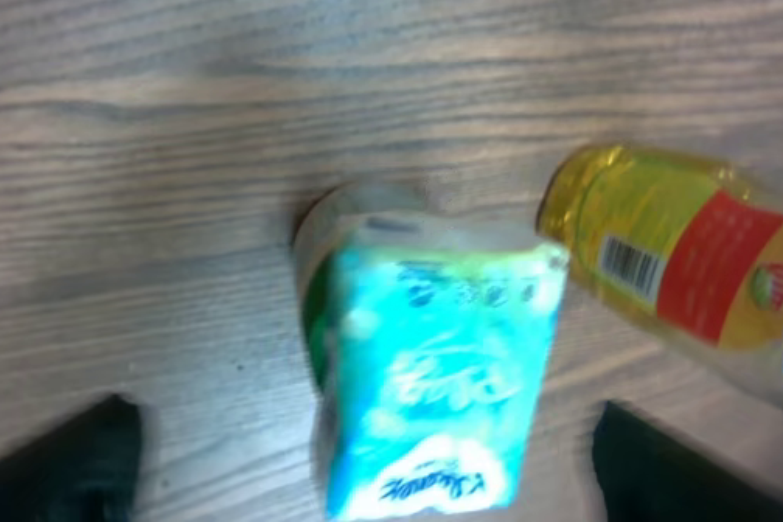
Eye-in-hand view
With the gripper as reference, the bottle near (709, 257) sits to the right.
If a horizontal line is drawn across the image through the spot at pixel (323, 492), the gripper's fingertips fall above it.
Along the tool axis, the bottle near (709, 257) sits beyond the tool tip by 61 millimeters.
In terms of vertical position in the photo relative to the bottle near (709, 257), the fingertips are further down.
